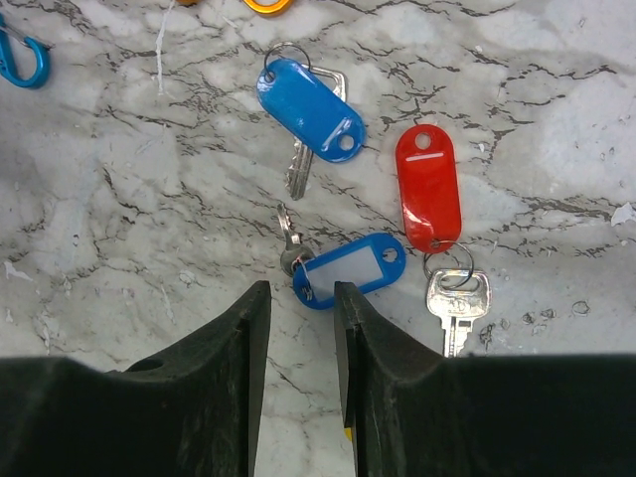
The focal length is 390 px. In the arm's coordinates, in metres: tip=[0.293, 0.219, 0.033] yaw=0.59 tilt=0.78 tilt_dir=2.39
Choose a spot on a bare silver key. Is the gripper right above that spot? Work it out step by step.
Bare silver key: pixel (458, 308)
Where the gripper would land: (311, 279)
Offset right in the image ≈ 0.060 m
Offset up in the image ≈ -0.010 m
Image right, in the arm's axes = (cos(yaw), sin(yaw)) = (cos(0.59), sin(0.59)) = (0.831, 0.556)
Image up, in the arm's axes = (-sin(yaw), cos(yaw)) = (-0.556, 0.831)
Move = offset right * image right + offset up * image up = 0.060 * (0.831, 0.556) + (-0.010) * (-0.556, 0.831) = (0.055, 0.025) m
Target = tip + move = (0.293, 0.219) + (0.055, 0.025) = (0.348, 0.244) m
Length of the move = sqrt(0.055^2 + 0.025^2) = 0.060 m
Lined up (within 0.02 m)? 0.060 >= 0.02, so no
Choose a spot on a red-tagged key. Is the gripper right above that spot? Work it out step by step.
Red-tagged key: pixel (427, 176)
Where the gripper would land: (311, 279)
Offset right in the image ≈ 0.046 m
Offset up in the image ≈ 0.042 m
Image right, in the arm's axes = (cos(yaw), sin(yaw)) = (cos(0.59), sin(0.59)) = (0.831, 0.556)
Image up, in the arm's axes = (-sin(yaw), cos(yaw)) = (-0.556, 0.831)
Move = offset right * image right + offset up * image up = 0.046 * (0.831, 0.556) + 0.042 * (-0.556, 0.831) = (0.015, 0.060) m
Target = tip + move = (0.293, 0.219) + (0.015, 0.060) = (0.308, 0.279) m
Length of the move = sqrt(0.015^2 + 0.060^2) = 0.062 m
Lined up (within 0.02 m)? 0.062 >= 0.02, so no
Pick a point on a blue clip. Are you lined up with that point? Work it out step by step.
Blue clip: pixel (23, 40)
Where the gripper would land: (311, 279)
Offset right in the image ≈ -0.130 m
Offset up in the image ≈ 0.104 m
Image right, in the arm's axes = (cos(yaw), sin(yaw)) = (cos(0.59), sin(0.59)) = (0.831, 0.556)
Image up, in the arm's axes = (-sin(yaw), cos(yaw)) = (-0.556, 0.831)
Move = offset right * image right + offset up * image up = -0.130 * (0.831, 0.556) + 0.104 * (-0.556, 0.831) = (-0.166, 0.014) m
Target = tip + move = (0.293, 0.219) + (-0.166, 0.014) = (0.127, 0.233) m
Length of the move = sqrt((-0.166)^2 + 0.014^2) = 0.167 m
Lined up (within 0.02 m)? 0.167 >= 0.02, so no
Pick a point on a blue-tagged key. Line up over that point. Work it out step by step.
Blue-tagged key: pixel (292, 94)
Where the gripper would land: (311, 279)
Offset right in the image ≈ -0.005 m
Offset up in the image ≈ 0.073 m
Image right, in the arm's axes = (cos(yaw), sin(yaw)) = (cos(0.59), sin(0.59)) = (0.831, 0.556)
Image up, in the arm's axes = (-sin(yaw), cos(yaw)) = (-0.556, 0.831)
Move = offset right * image right + offset up * image up = -0.005 * (0.831, 0.556) + 0.073 * (-0.556, 0.831) = (-0.045, 0.058) m
Target = tip + move = (0.293, 0.219) + (-0.045, 0.058) = (0.248, 0.277) m
Length of the move = sqrt((-0.045)^2 + 0.058^2) = 0.073 m
Already lined up (within 0.02 m)? 0.073 >= 0.02, so no
